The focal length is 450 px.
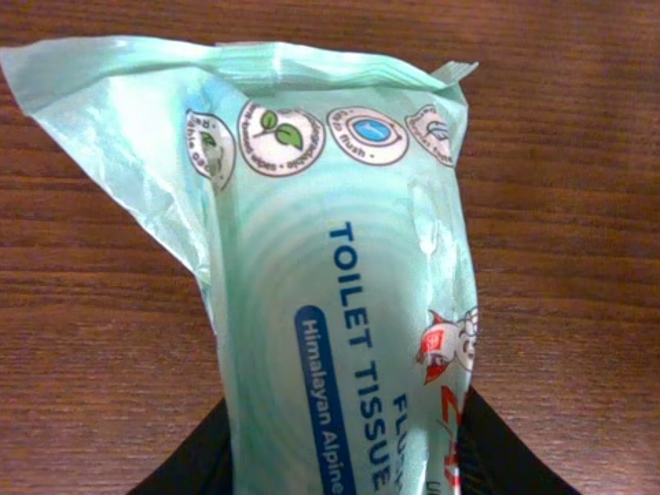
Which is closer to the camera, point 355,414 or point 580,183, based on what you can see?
point 355,414

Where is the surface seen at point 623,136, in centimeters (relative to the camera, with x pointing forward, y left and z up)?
(12.2, -8.5, 3.2)

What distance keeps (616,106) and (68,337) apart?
0.161 metres

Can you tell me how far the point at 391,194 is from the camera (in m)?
0.079

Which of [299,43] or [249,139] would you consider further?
[299,43]

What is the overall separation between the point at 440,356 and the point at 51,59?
117 millimetres

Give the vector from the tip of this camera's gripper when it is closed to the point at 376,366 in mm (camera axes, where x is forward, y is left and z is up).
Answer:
(-23, -1, 14)

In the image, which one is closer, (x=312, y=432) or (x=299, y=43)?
(x=312, y=432)

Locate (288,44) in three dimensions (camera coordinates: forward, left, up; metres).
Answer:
(0.116, 0.011, 0.052)

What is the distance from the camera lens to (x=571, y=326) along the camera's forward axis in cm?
11.4

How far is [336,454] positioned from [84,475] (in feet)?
0.252

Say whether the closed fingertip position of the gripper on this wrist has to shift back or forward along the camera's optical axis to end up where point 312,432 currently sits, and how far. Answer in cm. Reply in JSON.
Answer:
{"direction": "back", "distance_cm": 2.5}

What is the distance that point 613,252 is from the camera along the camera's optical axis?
4.61 inches

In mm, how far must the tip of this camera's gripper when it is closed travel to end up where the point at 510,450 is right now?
37

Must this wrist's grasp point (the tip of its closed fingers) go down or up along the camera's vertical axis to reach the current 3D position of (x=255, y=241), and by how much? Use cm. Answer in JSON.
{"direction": "up", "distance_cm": 3.5}

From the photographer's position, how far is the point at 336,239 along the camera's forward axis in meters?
0.075

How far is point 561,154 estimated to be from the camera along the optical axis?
12.1cm

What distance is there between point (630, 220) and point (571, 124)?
3.2 cm

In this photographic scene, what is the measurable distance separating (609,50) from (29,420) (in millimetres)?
185

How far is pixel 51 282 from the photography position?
117mm

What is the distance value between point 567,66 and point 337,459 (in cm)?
12.4

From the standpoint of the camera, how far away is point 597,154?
12.1 cm

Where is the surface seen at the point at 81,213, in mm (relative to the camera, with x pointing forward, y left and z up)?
(119, 63, 9)

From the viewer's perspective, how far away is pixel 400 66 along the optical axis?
0.117 meters

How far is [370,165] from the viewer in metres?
0.080
